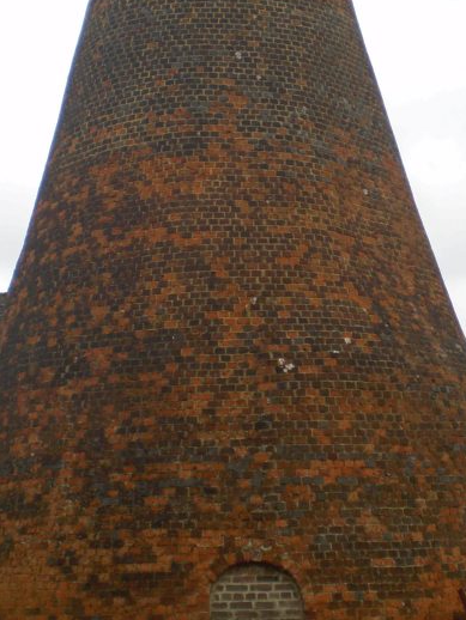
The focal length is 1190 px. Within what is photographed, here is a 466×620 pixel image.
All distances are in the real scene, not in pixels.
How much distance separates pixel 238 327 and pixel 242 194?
1.56 m

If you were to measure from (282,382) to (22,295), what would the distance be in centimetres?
347

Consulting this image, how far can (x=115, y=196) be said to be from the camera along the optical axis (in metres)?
13.0

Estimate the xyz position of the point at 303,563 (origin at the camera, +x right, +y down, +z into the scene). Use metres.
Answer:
(0.65, 2.31, 11.12)

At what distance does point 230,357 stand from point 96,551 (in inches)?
87.8

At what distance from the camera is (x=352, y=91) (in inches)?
555

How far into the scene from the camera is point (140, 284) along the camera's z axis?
12.3 m

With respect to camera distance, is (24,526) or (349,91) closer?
(24,526)

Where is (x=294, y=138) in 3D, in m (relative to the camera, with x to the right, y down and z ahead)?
(0.68, -1.90, 13.10)

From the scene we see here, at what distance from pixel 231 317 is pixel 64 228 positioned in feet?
8.17

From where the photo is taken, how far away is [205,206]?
12.5m

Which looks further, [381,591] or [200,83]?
[200,83]

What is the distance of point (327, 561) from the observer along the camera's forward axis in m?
11.2

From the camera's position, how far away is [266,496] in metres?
11.3

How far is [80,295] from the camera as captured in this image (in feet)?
41.5

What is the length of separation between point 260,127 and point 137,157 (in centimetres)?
140

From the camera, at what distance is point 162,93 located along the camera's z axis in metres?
13.3

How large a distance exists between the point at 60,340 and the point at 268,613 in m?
3.58

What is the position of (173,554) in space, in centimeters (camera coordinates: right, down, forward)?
(-55, 224, 1115)

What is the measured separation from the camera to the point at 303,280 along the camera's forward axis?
1228 centimetres
